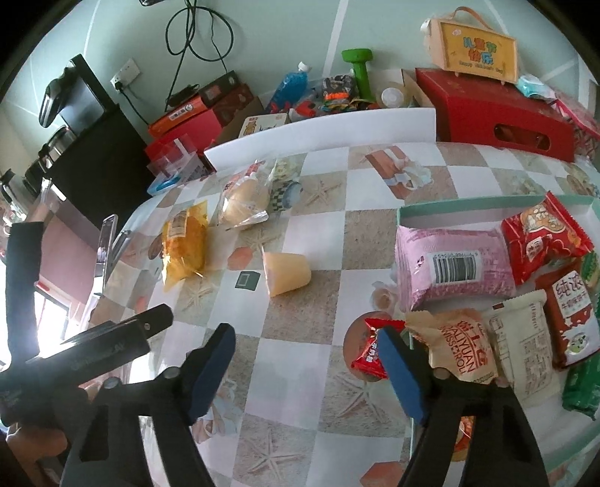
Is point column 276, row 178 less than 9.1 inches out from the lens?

No.

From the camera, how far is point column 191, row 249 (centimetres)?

23.2 centimetres.

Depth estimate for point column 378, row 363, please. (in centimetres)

13.7 centimetres.

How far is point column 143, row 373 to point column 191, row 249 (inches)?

6.4 inches.

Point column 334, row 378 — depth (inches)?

6.0 inches.

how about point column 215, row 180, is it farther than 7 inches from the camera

Yes.

